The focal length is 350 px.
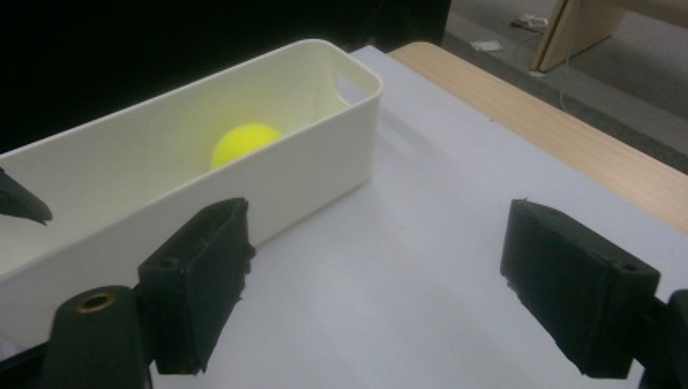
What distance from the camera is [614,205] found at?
0.290m

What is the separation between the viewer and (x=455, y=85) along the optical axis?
441 millimetres

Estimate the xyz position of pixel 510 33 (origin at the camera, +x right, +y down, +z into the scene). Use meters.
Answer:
(0.848, -0.819, 1.783)

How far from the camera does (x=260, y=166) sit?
21.7 cm

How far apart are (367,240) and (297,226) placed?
0.058m

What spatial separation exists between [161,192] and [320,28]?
1226 millimetres

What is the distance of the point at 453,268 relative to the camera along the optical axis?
26.0 centimetres

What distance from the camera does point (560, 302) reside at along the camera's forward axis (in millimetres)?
78

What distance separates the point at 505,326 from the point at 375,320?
8.6 centimetres

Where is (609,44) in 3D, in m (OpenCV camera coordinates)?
(1.287, -0.725, 1.696)

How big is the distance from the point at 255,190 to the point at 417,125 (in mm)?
201

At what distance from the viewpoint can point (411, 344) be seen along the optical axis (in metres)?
0.228

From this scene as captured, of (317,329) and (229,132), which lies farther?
(229,132)

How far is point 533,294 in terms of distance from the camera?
0.282 feet

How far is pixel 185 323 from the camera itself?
64 millimetres

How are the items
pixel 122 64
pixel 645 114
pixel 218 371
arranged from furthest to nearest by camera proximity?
pixel 645 114 > pixel 122 64 > pixel 218 371

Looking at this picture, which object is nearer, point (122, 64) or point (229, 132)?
point (229, 132)
